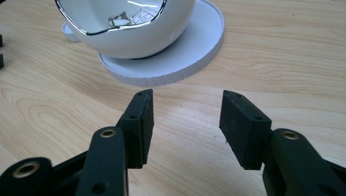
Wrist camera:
- depth at the point at 234,126: 0.089 meters
- nearer of the point at 175,144 and the point at 270,38: the point at 175,144
- the point at 164,113 depth estimate: 0.177 meters
- camera range to the point at 167,65: 0.193 meters
- 3D dist the point at 167,65 to the point at 30,156: 0.169 meters
- lens-to-point at 30,156 distance: 0.180 meters
